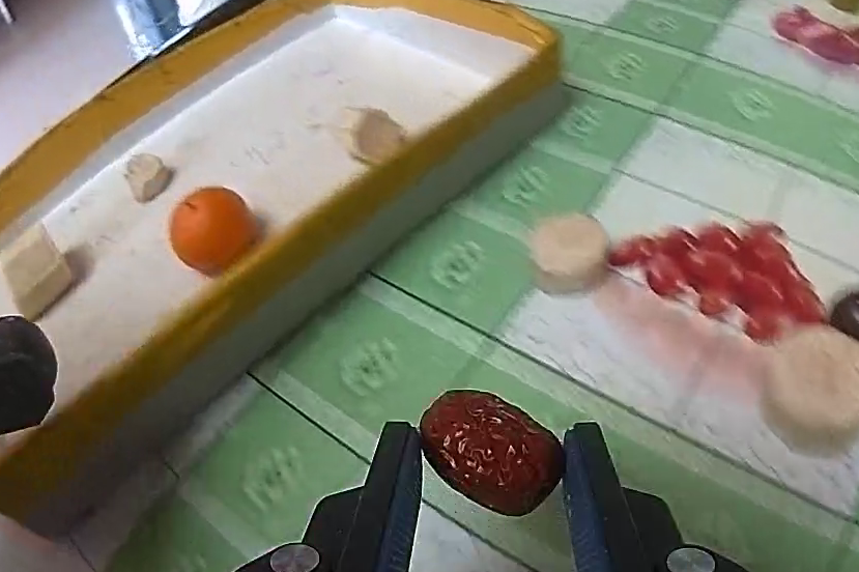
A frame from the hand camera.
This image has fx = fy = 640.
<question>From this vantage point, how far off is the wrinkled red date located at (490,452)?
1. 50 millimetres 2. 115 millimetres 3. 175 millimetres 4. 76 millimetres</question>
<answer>2</answer>
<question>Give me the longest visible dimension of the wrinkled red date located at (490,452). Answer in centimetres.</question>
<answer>2.9 centimetres</answer>
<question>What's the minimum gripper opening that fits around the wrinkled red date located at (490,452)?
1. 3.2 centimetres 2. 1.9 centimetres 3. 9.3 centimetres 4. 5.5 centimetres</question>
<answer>2</answer>
